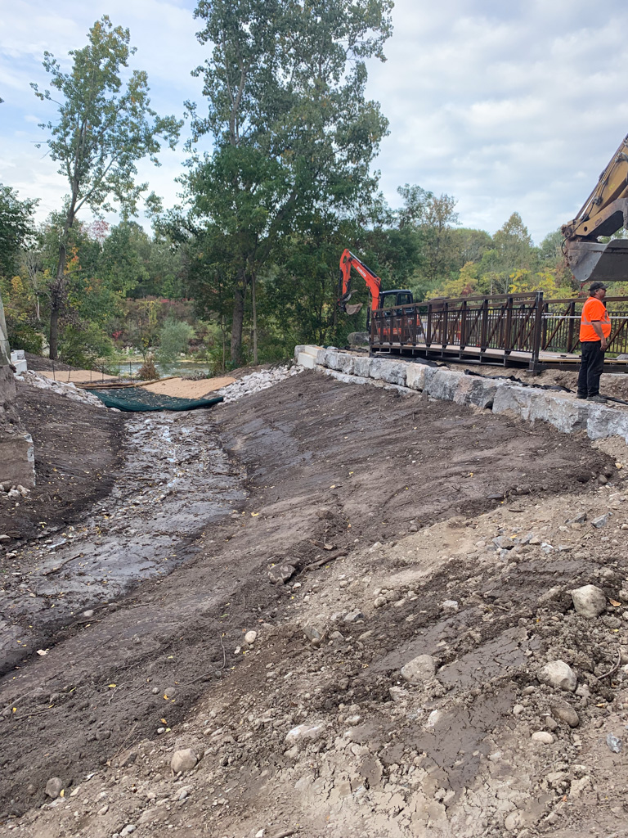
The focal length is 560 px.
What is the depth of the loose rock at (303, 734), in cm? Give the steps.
Edges: (286, 736), (325, 729)
Actual span ≈ 20.2 cm
Span in the image = √((325 - 286)² + (736 - 729)²) = 40 px
Distance from the camera = focal length × actual span / span in the image = 560 × 20.2 / 40 = 282.8 cm
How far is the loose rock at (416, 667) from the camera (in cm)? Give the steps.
Edges: (400, 669), (436, 669)
Actual span ≈ 19.6 cm
Span in the image = 436 - 400 = 36 px
Distance from the camera = focal length × actual span / span in the image = 560 × 19.6 / 36 = 304.9 cm
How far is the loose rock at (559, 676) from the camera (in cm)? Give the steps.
Edges: (538, 671), (576, 687)
Actual span ≈ 19.5 cm
Span in the image = √((576 - 538)² + (687 - 671)²) = 41 px
Distance from the camera = focal length × actual span / span in the image = 560 × 19.5 / 41 = 266.3 cm
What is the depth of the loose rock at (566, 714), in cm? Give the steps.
Edges: (551, 703), (579, 722)
Actual span ≈ 14.9 cm
Span in the image = √((579 - 551)² + (722 - 703)²) = 34 px
Distance from the camera = focal length × actual span / span in the image = 560 × 14.9 / 34 = 245.4 cm
